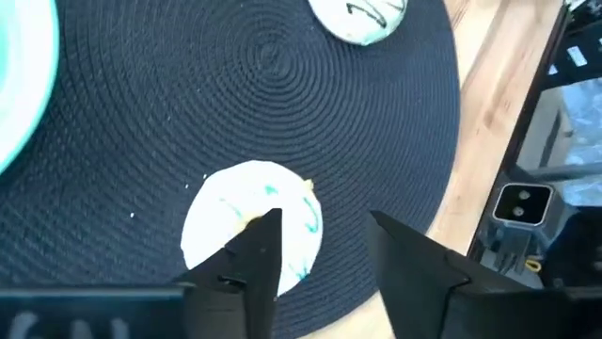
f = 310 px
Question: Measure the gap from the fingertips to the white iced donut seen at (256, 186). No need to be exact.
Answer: 74 millimetres

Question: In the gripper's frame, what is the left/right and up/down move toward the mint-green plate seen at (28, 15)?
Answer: 150 millimetres to the left, 78 millimetres up

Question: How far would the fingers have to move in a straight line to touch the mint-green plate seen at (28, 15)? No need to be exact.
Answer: 185 millimetres

